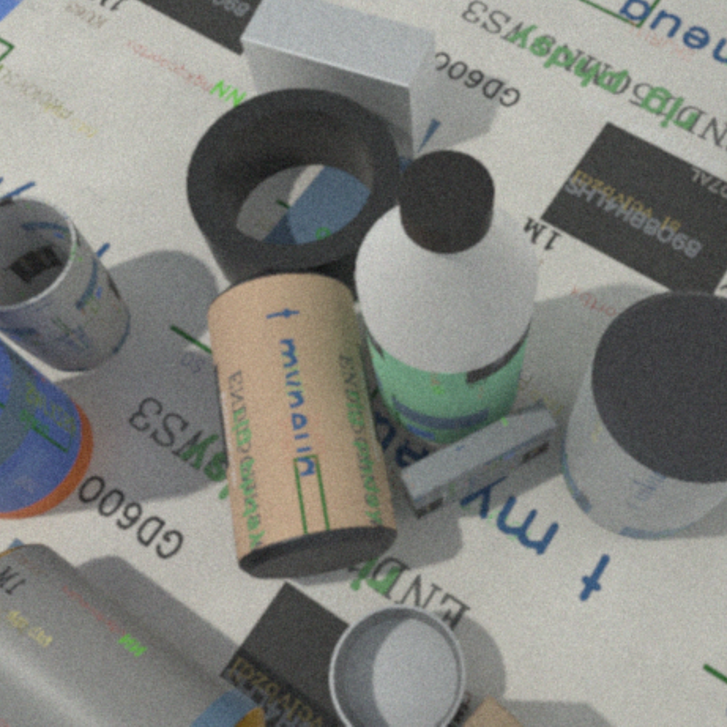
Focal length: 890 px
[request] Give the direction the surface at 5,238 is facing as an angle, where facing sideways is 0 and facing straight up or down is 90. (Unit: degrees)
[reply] 1°
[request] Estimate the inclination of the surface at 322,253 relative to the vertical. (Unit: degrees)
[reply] 89°
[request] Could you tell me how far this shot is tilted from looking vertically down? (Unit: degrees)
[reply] 23°
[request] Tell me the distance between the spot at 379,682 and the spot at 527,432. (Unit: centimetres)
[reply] 12.3 cm
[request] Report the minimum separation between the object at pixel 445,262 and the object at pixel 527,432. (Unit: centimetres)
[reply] 0.5 cm
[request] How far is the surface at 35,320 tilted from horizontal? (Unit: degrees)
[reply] 90°
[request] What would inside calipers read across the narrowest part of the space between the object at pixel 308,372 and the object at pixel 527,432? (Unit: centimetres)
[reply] 0.6 cm
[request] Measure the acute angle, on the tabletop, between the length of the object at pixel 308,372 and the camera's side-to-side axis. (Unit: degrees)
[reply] 80°
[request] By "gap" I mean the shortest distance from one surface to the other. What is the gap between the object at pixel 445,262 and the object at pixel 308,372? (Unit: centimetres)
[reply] 0.4 cm
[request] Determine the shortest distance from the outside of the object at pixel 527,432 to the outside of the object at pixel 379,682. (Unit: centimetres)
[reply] 4.0 cm
